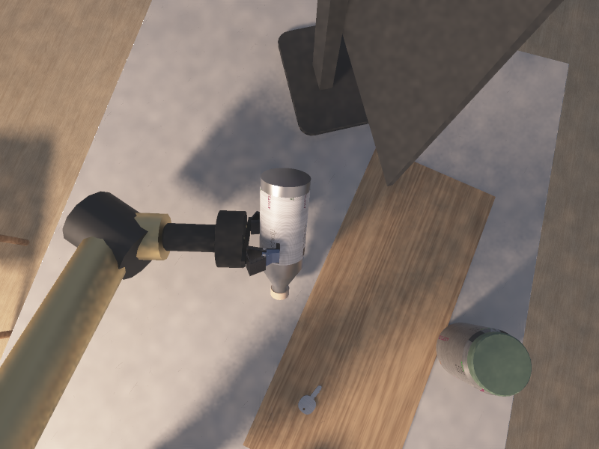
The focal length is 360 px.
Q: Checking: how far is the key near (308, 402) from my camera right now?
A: Roughly 57.5 centimeters.
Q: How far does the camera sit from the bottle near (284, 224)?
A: Roughly 48.2 centimeters.
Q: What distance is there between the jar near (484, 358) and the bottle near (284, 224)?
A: Roughly 32.5 centimeters.
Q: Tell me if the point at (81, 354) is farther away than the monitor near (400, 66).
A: Yes.
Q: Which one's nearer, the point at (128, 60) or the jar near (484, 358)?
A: The jar near (484, 358).
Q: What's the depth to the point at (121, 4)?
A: Roughly 176.4 centimeters.
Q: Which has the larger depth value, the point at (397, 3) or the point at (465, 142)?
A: The point at (465, 142).
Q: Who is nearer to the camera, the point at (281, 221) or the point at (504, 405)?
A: The point at (281, 221).
